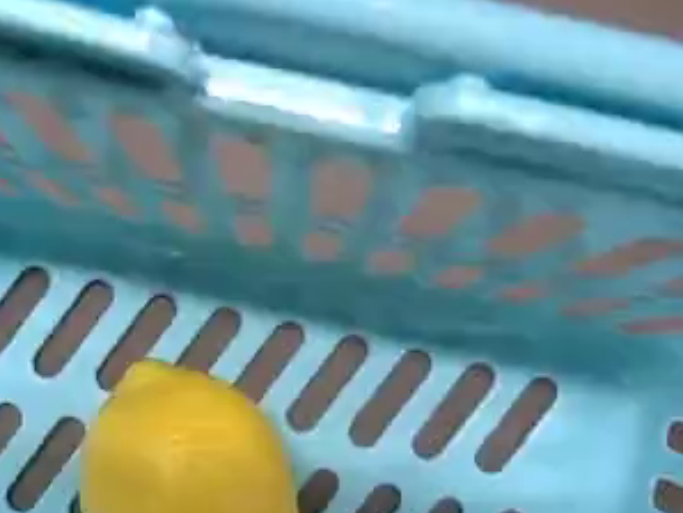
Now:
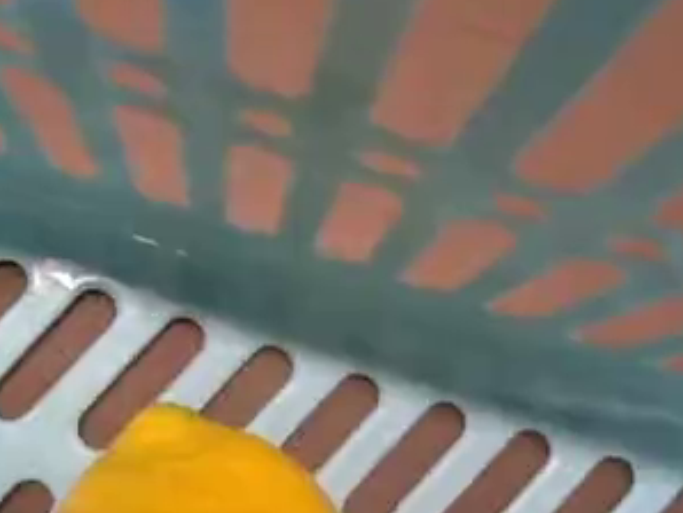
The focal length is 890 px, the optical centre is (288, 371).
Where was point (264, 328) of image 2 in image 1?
[218, 296]
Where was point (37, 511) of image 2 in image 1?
[75, 438]
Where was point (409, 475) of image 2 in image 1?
[330, 389]
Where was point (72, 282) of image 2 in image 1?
[80, 277]
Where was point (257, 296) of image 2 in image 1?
[210, 273]
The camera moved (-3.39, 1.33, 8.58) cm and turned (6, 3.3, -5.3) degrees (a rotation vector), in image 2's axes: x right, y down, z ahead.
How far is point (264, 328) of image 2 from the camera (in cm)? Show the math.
Same point in image 1: (218, 296)
Lens distortion: small
With the camera's turn undone = (218, 296) rotated by (-6, -3.3, 5.3) degrees = (169, 381)
Disparity in x = 169 - 264 = -95 px
Pixels from centre = 169 - 288 = -119 px
Depth = (focal length × move right - pixels from centre × move ahead) / disparity = (890 × (-3.39) - (-119) × 8.58) / (-95) = (-3017.1 - (-1021.02)) / (-95) = -1996.08 / (-95) = 21.0 cm
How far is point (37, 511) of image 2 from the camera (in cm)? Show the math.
Same point in image 1: (75, 438)
Lens distortion: small
With the camera's turn undone = (75, 438) rotated by (-6, -3.3, 5.3) degrees = (7, 511)
Disparity in x = 7 - 37 = -30 px
Pixels from centre = 7 - 288 = -281 px
Depth = (focal length × move right - pixels from centre × move ahead) / disparity = (890 × (-3.39) - (-281) × 8.58) / (-30) = (-3017.1 - (-2410.98)) / (-30) = -606.12 / (-30) = 20.2 cm
